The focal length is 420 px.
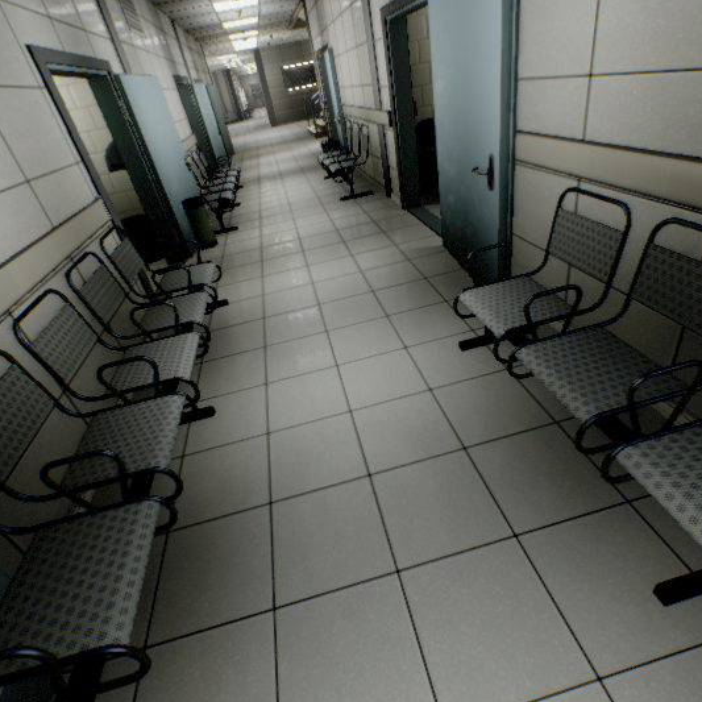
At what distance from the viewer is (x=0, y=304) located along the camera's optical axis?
1.96 meters

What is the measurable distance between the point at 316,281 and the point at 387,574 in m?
3.03

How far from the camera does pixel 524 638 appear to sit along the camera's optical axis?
4.67ft

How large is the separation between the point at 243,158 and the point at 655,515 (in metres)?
14.1

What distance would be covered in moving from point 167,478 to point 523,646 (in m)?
1.85

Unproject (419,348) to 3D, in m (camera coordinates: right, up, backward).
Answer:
(0.48, 0.02, -2.94)

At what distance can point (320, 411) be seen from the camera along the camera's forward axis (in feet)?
8.42

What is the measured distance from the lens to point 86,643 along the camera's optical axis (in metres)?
1.21

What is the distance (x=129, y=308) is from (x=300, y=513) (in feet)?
7.86

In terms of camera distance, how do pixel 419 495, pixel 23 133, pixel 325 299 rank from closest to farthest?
pixel 419 495
pixel 23 133
pixel 325 299

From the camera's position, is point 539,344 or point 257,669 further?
point 539,344

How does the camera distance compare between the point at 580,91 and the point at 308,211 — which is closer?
the point at 580,91

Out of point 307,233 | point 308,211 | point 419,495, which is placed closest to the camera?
point 419,495

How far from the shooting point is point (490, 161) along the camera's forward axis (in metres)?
2.67

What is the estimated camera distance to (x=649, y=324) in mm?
2042

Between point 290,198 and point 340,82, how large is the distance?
8.27ft

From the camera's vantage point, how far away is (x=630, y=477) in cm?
153

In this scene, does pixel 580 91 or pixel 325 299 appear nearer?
pixel 580 91

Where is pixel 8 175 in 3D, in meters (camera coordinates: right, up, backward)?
(-1.88, 0.96, -2.33)

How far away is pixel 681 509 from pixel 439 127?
340 centimetres

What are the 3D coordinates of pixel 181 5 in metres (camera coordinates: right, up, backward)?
(-3.30, 6.73, -8.17)

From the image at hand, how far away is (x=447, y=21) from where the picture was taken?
295cm

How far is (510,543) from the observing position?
5.57ft
